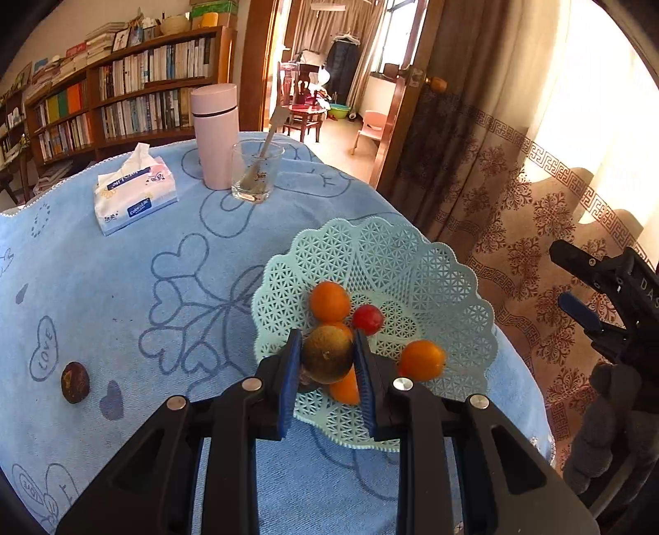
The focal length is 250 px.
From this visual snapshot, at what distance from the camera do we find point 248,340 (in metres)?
0.216

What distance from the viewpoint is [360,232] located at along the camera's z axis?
26.3cm

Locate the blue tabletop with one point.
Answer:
(123,288)

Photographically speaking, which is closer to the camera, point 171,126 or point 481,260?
point 481,260

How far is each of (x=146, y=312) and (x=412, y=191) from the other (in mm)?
1080

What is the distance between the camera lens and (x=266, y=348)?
17.7 centimetres

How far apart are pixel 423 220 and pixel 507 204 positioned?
0.536 m

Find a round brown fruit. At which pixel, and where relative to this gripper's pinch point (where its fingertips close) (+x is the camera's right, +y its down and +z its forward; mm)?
[327,359], offset (0, 5, -21)

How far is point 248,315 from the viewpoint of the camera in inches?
9.13

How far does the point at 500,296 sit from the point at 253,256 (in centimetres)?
72.7

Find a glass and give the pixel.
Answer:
[255,170]

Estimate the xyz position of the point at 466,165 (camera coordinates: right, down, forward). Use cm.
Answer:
(46.8, -35.4, 70.2)

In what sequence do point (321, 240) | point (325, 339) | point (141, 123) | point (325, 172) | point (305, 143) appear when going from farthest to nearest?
1. point (305, 143)
2. point (141, 123)
3. point (325, 172)
4. point (321, 240)
5. point (325, 339)

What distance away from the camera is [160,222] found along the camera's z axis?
0.927 feet

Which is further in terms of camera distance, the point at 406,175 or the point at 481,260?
the point at 406,175

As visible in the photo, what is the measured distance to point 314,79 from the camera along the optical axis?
2.317 meters

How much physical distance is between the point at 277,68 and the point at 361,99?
2.241 meters

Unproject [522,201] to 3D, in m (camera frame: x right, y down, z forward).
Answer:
(0.512, -0.184, 0.498)

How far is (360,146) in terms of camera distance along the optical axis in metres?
2.813

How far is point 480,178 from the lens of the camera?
697mm
